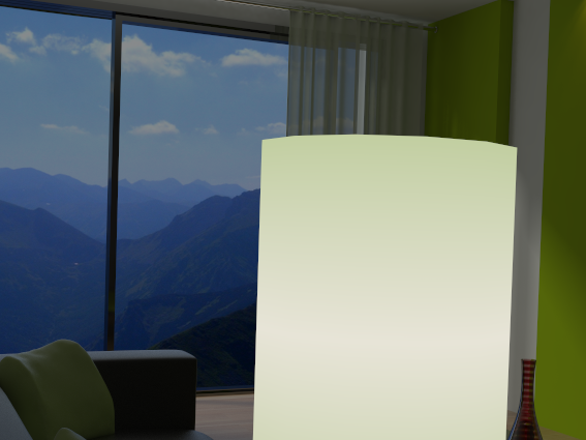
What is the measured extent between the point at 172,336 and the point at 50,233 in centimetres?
205

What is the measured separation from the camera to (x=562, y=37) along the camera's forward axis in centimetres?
529

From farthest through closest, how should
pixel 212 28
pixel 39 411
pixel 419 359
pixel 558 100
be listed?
pixel 212 28, pixel 558 100, pixel 39 411, pixel 419 359

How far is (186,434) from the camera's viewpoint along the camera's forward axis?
11.2 feet

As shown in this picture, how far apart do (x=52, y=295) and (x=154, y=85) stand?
3.00 meters

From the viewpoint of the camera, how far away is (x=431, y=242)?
87cm

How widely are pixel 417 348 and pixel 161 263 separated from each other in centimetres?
1141

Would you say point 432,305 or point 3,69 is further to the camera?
point 3,69

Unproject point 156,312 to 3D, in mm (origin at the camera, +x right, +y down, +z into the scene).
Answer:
(-1787, 1211, 12114)

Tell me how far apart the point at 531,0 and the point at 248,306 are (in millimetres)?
7258

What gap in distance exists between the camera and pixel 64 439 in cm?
210

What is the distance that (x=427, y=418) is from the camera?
87 cm

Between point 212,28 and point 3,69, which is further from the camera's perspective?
point 3,69

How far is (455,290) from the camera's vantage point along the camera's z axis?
88 centimetres

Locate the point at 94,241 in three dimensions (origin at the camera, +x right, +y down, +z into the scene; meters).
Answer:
(-2.54, 0.28, 11.92)

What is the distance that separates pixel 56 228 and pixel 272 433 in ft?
36.8

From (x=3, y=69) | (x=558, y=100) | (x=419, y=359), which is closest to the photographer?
(x=419, y=359)

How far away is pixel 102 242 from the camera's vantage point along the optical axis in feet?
39.2

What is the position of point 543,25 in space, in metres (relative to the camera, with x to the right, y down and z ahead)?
(1.54, -1.20, 5.63)

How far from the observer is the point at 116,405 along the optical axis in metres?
3.48

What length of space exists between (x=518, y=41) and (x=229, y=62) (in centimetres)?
681

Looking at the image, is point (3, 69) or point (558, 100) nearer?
point (558, 100)

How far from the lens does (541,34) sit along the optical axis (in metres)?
5.64
